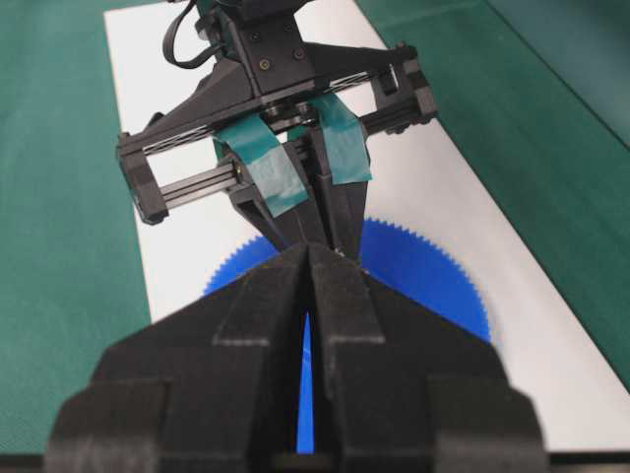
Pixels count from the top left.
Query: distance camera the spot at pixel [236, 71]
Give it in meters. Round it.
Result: Measured from the camera, the spot at pixel [236, 71] is 0.25 m away.
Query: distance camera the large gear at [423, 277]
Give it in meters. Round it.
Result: Measured from the camera, the large gear at [423, 277] is 0.33 m away.
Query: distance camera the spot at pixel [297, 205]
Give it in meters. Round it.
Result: Measured from the camera, the spot at pixel [297, 205] is 0.26 m away.
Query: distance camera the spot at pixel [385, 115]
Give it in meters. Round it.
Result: Measured from the camera, the spot at pixel [385, 115] is 0.29 m away.
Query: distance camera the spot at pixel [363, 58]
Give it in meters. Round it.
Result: Measured from the camera, the spot at pixel [363, 58] is 0.27 m away.
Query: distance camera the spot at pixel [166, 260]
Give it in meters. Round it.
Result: Measured from the camera, the spot at pixel [166, 260] is 0.36 m away.
